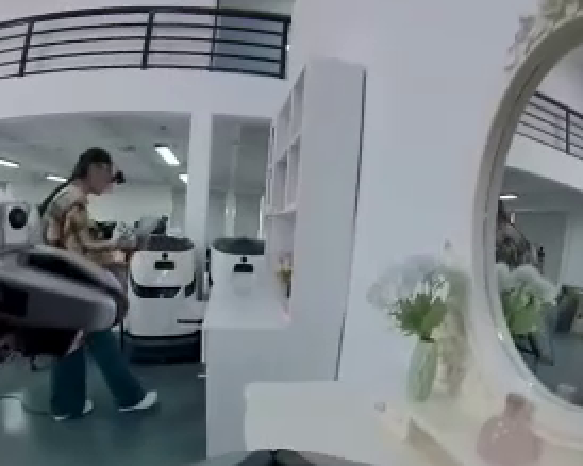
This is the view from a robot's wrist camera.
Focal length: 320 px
<question>Let me know the depth of the surface at <39, 54>.</question>
<answer>The surface at <39, 54> lies at roughly 3.07 metres from the camera.</answer>
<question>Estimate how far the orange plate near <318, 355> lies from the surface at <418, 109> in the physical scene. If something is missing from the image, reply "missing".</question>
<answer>missing</answer>
<question>Check whether the camera can see a pink bottle. Answer yes or no.</question>
<answer>yes</answer>
<question>Give me the depth of the surface at <256, 275>.</question>
<answer>From where the picture was taken, the surface at <256, 275> is about 2.63 metres away.</answer>
